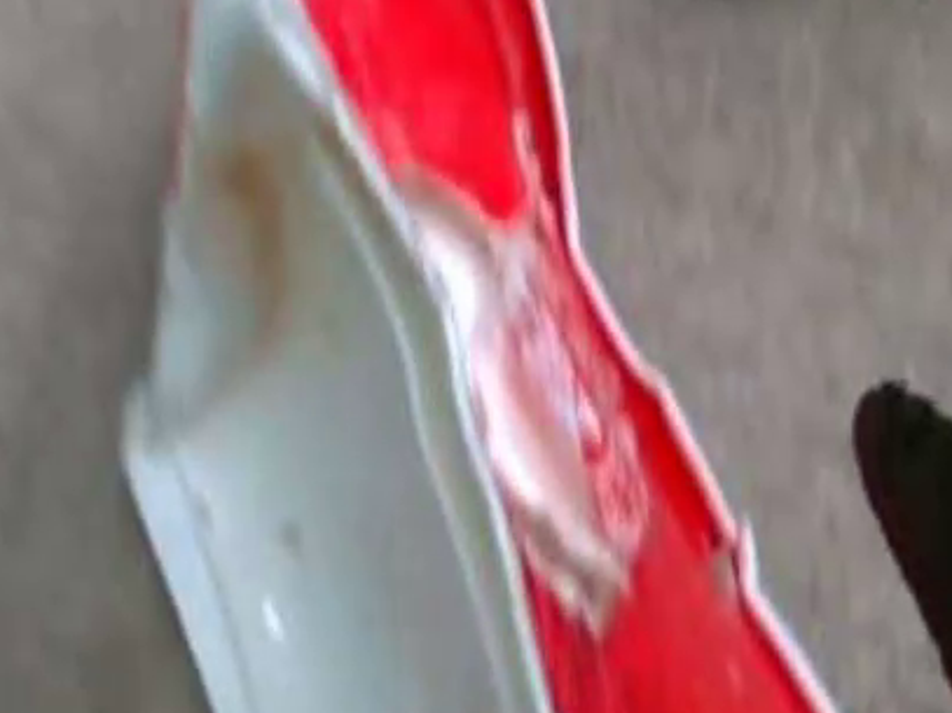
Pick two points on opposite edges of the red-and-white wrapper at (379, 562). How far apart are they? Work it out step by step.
True span: about 9.1 cm
Edge pixels: (188, 642), (689, 434)
Span in the image = sqrt((689 - 188)^2 + (642 - 434)^2) = 542 px
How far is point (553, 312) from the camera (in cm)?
17.0
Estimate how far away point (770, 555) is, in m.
0.213
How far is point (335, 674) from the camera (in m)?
0.175
